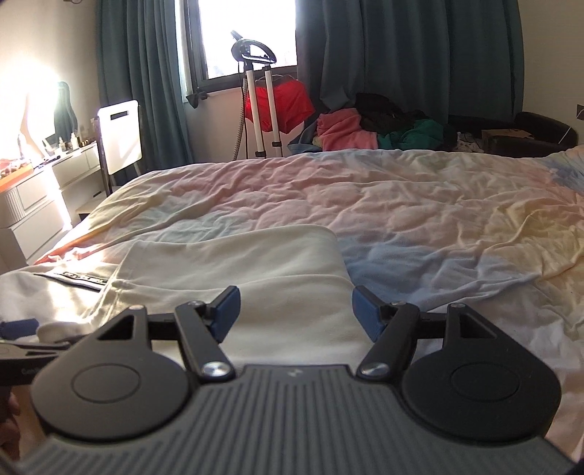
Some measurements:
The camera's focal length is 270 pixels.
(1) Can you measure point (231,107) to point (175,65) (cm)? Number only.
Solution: 52.7
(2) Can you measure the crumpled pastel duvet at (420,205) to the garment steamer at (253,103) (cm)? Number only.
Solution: 88.2
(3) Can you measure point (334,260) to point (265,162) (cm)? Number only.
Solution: 41.4
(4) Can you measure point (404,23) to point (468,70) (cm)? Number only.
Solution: 47.9
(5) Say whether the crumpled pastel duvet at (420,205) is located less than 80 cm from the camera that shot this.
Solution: yes
